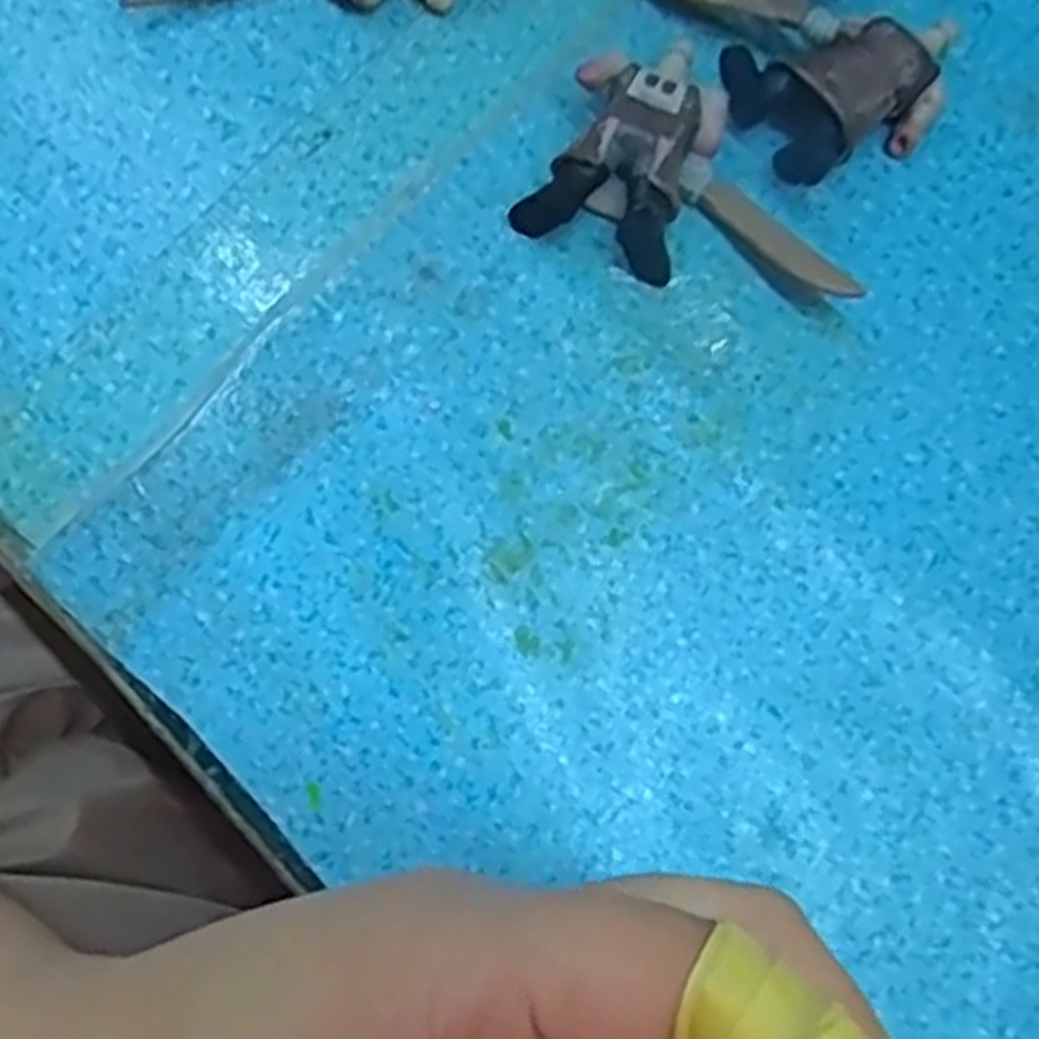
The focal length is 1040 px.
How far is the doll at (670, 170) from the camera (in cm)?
24.8
